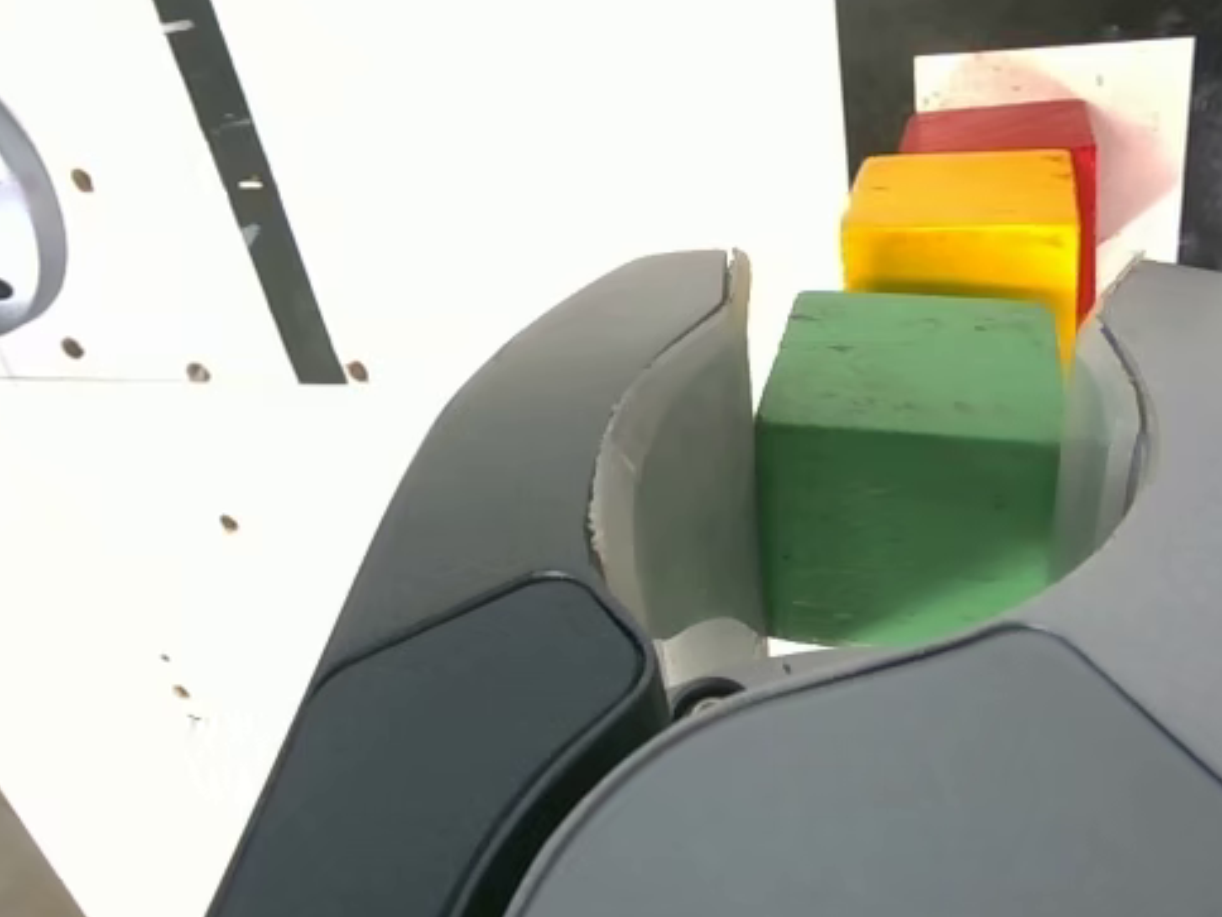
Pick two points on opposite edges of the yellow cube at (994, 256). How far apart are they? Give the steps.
Physical size ≈ 3.9 cm
Opposite edges: (844, 256), (1076, 256)
Size in the image = 1076 - 844 = 232 px
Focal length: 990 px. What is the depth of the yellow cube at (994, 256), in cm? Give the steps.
Distance = focal length * physical size / size in the image = 990 * 3.9 / 232 = 16.6 cm
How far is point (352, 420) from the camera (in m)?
0.331
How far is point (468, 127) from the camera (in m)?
0.270
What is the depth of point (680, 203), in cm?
26.5
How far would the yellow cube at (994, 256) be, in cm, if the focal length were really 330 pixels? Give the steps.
Distance = focal length * physical size / size in the image = 330 * 3.9 / 232 = 5.5 cm
